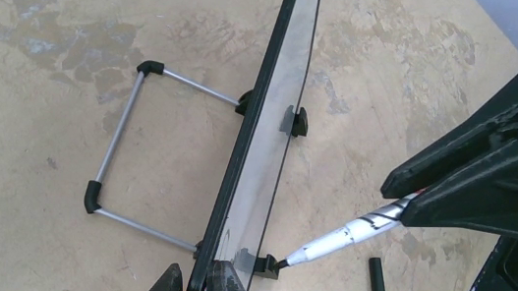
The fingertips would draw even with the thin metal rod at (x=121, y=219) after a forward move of 13.4 centimetres.
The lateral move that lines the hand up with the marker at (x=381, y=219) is 7.1 centimetres right.
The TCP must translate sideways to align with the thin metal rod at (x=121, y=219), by 7.5 centimetres left.
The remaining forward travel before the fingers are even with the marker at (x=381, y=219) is 2.6 centimetres.
